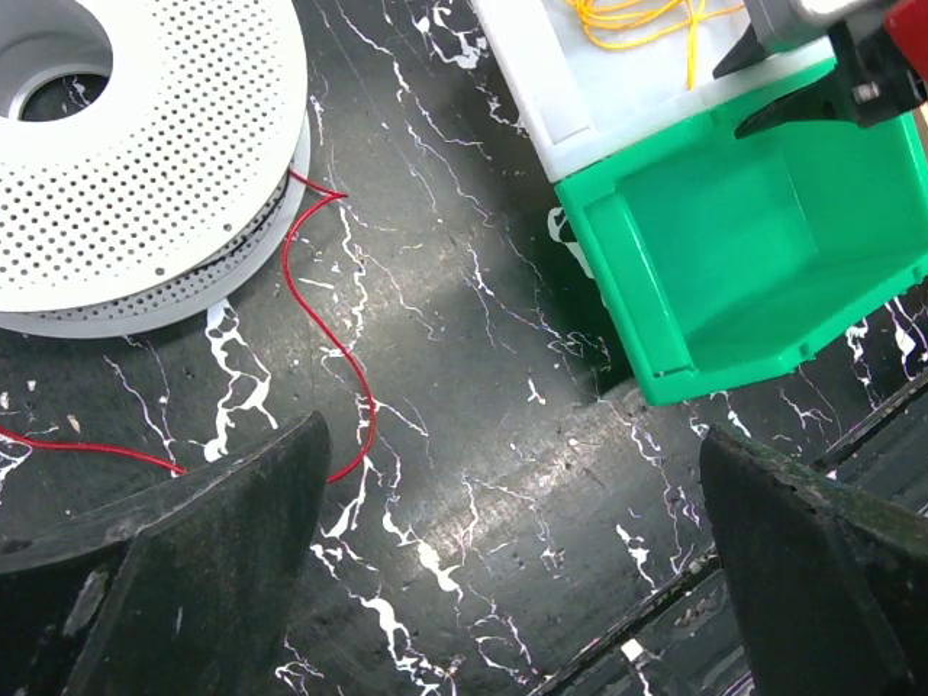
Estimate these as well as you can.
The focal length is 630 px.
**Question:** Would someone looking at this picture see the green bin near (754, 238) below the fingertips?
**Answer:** no

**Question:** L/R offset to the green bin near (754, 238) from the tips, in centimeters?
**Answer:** 14.2 centimeters right

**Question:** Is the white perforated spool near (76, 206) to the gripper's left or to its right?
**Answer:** left

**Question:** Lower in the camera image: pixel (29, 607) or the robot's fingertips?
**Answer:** pixel (29, 607)

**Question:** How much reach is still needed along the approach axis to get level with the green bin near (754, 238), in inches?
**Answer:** 8.2 inches

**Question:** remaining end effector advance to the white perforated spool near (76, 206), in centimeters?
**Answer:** 10.7 centimeters

